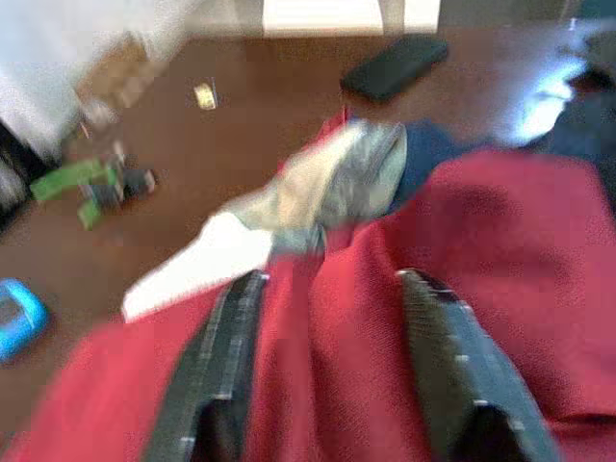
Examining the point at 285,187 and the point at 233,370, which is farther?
the point at 285,187

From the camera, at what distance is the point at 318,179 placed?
24.7cm

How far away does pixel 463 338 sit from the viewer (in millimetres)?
77

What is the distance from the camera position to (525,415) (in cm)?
6.4

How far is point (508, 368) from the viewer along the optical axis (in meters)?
0.072

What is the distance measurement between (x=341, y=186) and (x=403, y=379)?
16.3 cm

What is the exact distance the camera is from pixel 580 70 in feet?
1.525

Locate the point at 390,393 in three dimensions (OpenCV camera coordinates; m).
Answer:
(0.019, 0.038, 0.093)

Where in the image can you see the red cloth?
(539,289)

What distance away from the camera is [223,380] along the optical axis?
0.070 meters

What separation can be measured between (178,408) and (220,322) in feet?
0.069

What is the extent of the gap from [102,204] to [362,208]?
1.122 feet

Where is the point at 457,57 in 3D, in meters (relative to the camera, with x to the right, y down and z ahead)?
(0.202, -0.239, 0.528)

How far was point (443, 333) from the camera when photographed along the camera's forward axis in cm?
8.0

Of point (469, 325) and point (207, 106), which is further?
point (207, 106)

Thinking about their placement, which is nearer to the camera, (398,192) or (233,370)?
(233,370)

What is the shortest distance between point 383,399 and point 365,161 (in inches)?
6.85

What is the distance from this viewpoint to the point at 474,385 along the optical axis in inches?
2.69
